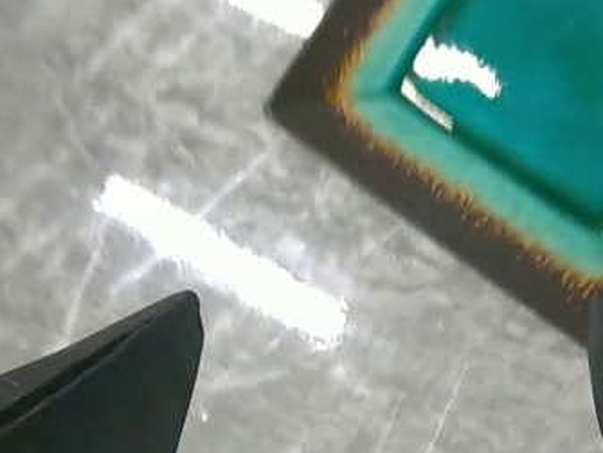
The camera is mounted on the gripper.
Estimate depth: pixel column 386, row 245.
35 cm
please estimate depth for pixel column 180, row 365
14 cm
How far is pixel column 463, row 62 from me, looking through this camera?
33 cm
What depth would a depth sensor at the camera report for pixel column 35, row 36?
42 cm
